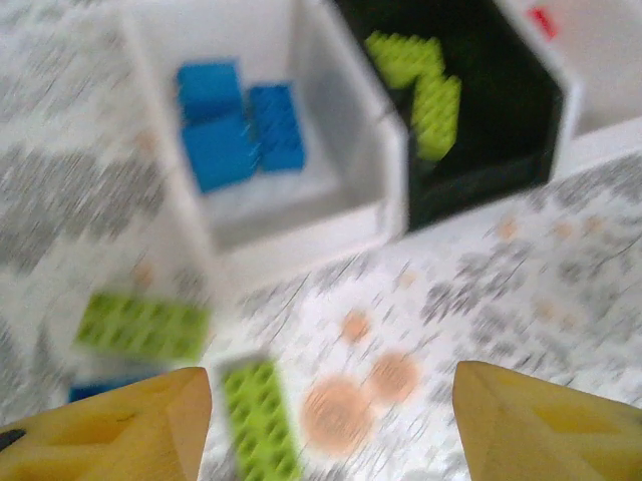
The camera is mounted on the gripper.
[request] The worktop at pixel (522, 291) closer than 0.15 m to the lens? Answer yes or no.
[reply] No.
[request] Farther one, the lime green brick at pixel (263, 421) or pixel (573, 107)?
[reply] Pixel (573, 107).
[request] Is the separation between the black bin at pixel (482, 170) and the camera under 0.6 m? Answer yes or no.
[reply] Yes.
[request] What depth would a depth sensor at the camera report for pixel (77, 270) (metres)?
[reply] 0.234 m.
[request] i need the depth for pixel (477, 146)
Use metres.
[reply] 0.312 m.
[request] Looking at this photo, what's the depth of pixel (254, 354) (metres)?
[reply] 0.231 m.
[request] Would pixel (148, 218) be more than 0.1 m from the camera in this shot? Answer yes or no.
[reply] Yes.
